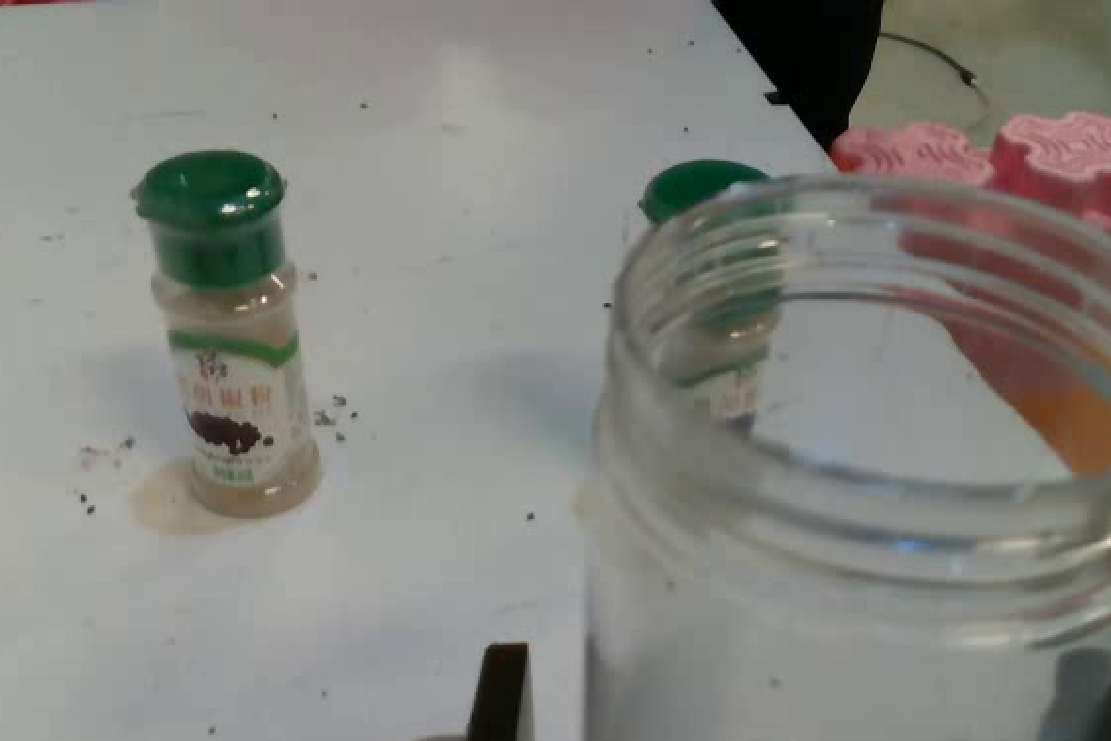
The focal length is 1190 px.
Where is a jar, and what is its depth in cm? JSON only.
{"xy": [225, 280], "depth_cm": 31.3}
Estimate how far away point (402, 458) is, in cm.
38.5
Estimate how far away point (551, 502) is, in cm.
36.9
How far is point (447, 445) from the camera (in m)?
0.39
